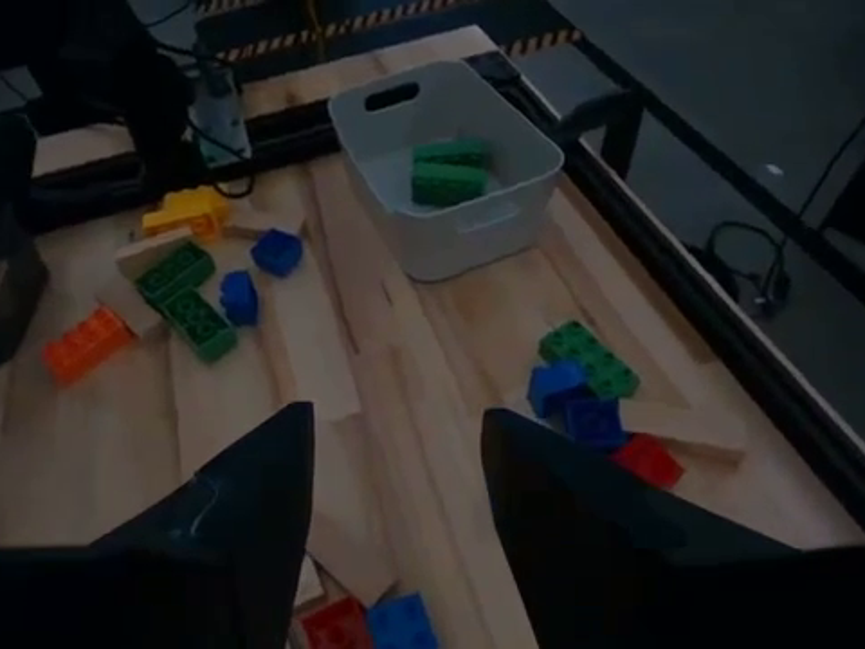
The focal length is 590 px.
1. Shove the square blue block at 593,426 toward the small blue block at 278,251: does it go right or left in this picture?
left
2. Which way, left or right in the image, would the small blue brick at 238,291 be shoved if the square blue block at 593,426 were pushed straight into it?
left
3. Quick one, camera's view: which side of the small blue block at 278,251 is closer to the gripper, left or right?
right
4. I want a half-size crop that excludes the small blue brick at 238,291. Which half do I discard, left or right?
left
